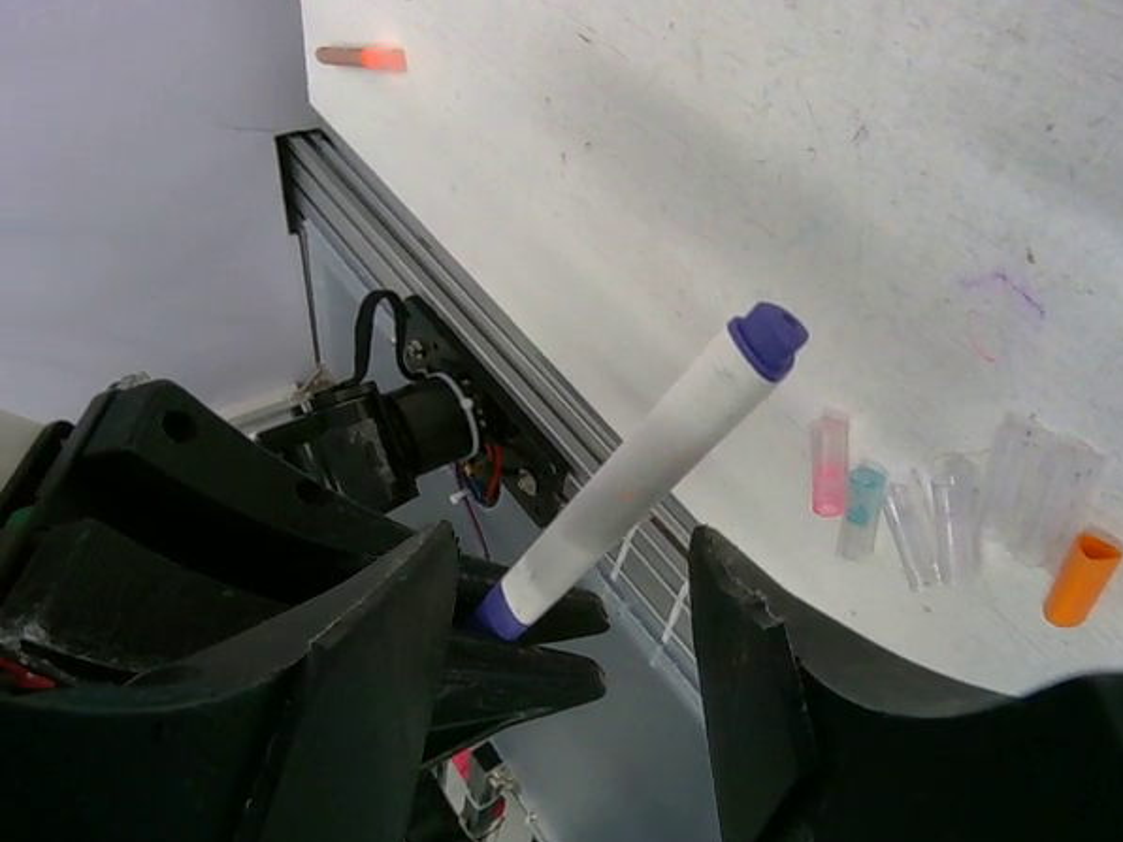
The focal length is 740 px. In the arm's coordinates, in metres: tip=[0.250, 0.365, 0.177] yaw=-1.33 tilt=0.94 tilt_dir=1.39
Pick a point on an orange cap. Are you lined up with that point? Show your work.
Orange cap: pixel (1090, 564)
Going straight down, the gripper lands at: (974, 350)
Error right in the image ~ 0.055 m
Error up in the image ~ -0.049 m
Image right, in the arm's axes = (cos(yaw), sin(yaw)) = (cos(-1.33), sin(-1.33)) = (0.238, -0.971)
Image up, in the arm's axes = (-sin(yaw), cos(yaw)) = (0.971, 0.238)
Move = error right * image right + error up * image up = 0.055 * (0.238, -0.971) + (-0.049) * (0.971, 0.238) = (-0.034, -0.065) m
New position = tip + move = (0.250, 0.365) + (-0.034, -0.065) = (0.216, 0.300) m
Length of the move = sqrt((-0.034)**2 + (-0.065)**2) = 0.073 m
Lined up (within 0.02 m)? 0.073 >= 0.02, so no
